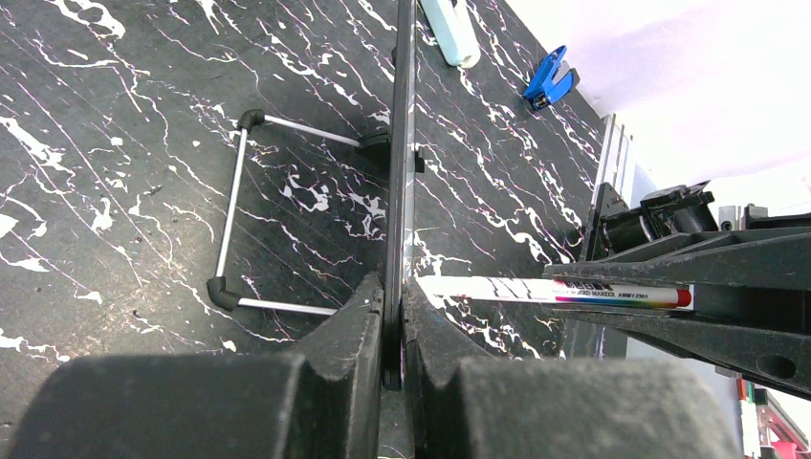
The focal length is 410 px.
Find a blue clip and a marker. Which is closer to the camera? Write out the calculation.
Blue clip: pixel (556, 80), depth ≈ 63.0 cm
Marker: pixel (496, 289), depth ≈ 17.8 cm
Comparison: 17.8 < 63.0
Closer to the camera: marker
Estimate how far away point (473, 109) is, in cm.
51.4
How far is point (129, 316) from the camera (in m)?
0.244
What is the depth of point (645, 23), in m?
0.638
